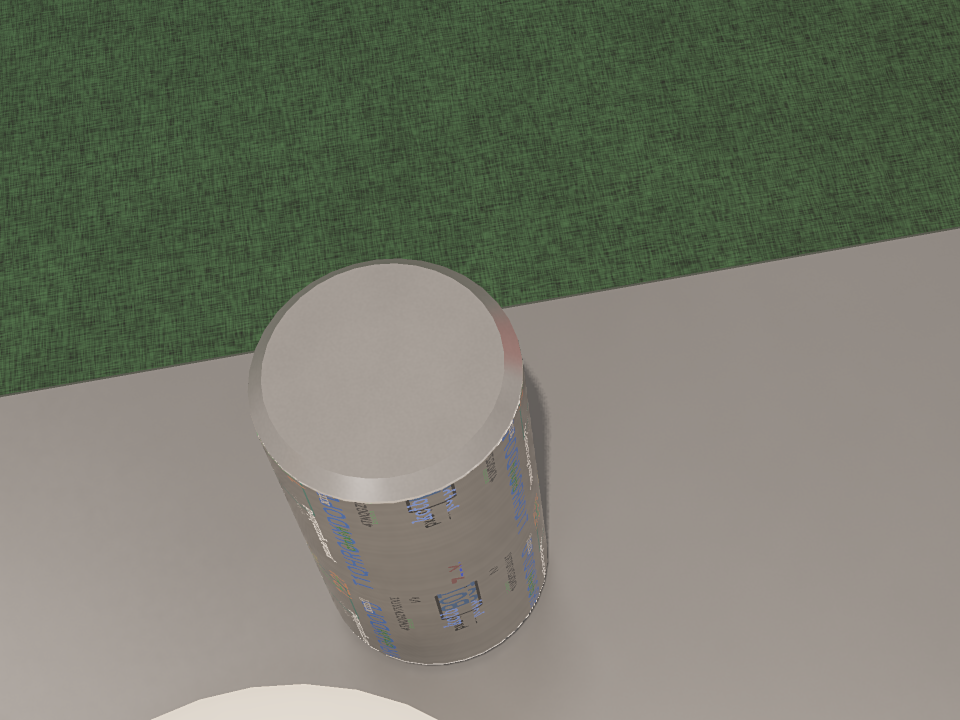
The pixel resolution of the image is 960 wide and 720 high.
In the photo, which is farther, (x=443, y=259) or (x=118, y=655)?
(x=443, y=259)

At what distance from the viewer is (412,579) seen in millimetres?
419

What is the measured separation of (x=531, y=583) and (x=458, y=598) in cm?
3.8

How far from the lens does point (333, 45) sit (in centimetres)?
145.7

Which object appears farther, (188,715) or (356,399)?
(188,715)

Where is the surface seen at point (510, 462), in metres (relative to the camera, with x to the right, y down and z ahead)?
(0.007, 0.025, 0.398)

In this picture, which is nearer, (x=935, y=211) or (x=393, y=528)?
(x=393, y=528)

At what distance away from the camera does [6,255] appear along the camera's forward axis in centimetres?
137.7

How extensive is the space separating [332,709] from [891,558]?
0.168 m

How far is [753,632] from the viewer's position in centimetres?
47.8

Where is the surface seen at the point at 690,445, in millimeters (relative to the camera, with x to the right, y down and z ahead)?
(65, 26, 508)

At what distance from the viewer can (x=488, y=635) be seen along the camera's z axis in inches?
18.43

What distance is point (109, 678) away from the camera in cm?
48.8

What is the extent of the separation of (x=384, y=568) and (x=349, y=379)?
0.054m

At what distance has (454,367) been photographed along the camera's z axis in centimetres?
38.9

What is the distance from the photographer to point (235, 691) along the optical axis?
0.468 m

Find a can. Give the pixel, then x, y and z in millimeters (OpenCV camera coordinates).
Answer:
[406, 455], at (-17, 22, 379)

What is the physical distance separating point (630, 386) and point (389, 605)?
0.123 meters
